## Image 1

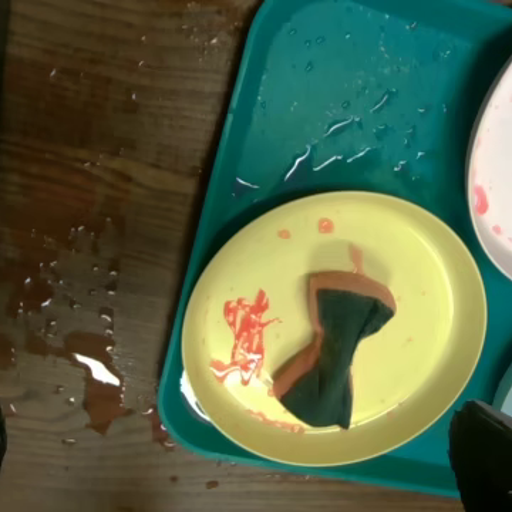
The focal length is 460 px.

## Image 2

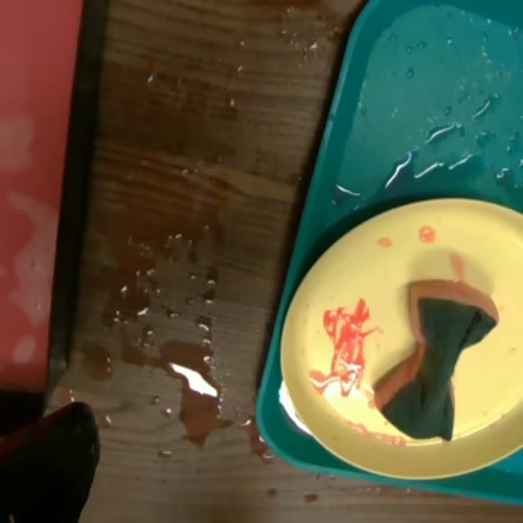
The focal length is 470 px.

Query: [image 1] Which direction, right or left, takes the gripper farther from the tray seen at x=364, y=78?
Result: left
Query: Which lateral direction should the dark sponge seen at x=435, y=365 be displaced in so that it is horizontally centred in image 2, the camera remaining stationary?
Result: left
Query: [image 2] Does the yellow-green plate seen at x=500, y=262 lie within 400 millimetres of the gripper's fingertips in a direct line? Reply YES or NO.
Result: YES
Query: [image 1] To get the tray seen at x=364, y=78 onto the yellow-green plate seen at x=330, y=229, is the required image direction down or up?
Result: down
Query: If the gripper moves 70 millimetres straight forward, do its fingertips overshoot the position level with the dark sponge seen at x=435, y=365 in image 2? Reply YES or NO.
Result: NO
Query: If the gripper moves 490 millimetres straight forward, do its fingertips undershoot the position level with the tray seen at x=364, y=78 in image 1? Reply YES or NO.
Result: NO
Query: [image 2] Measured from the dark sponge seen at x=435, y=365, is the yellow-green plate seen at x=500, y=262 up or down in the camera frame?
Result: up
